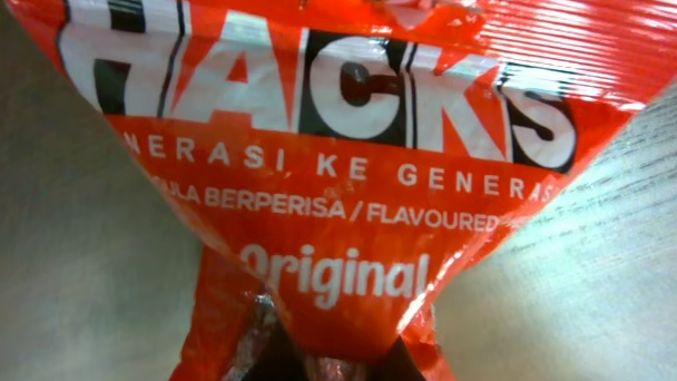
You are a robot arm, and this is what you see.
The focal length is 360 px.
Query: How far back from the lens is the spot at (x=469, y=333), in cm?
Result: Roughly 16.3cm.
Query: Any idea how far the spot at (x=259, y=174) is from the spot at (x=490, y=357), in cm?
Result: About 15.8cm apart.
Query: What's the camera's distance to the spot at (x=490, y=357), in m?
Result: Roughly 0.173m.
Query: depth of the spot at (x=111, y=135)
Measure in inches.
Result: 4.0in.
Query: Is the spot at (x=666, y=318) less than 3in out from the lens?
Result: nope
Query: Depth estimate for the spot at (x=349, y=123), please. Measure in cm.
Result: Around 7.3cm.
